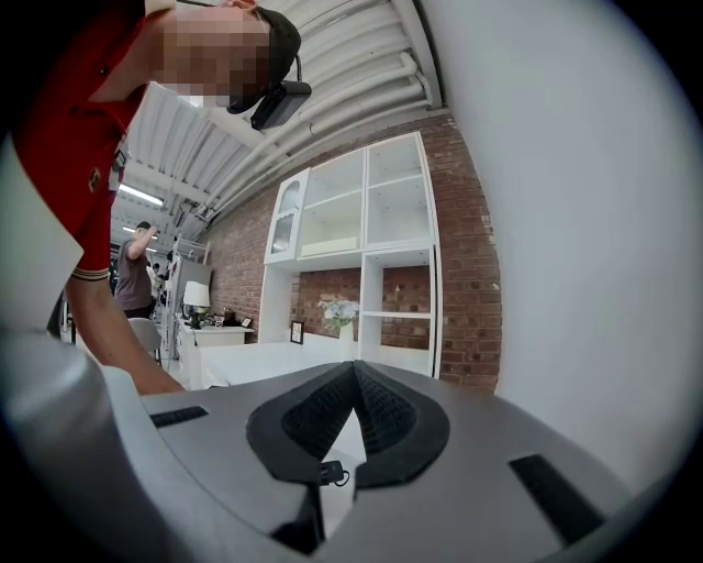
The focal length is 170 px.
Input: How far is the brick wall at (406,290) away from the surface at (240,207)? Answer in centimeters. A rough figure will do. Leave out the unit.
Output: 288
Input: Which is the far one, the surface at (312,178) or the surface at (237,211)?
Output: surface at (237,211)
